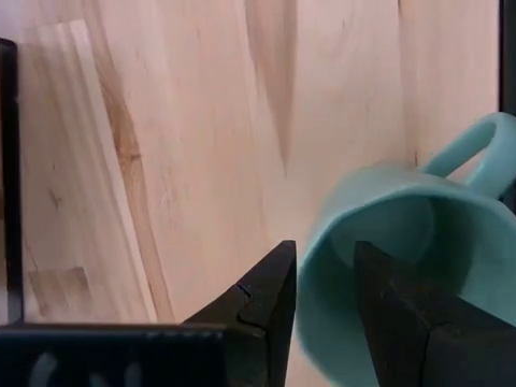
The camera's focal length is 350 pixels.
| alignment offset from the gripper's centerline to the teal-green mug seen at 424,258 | 6.6 centimetres to the right; 5.2 centimetres down |
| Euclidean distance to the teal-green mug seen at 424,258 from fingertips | 12.2 centimetres |
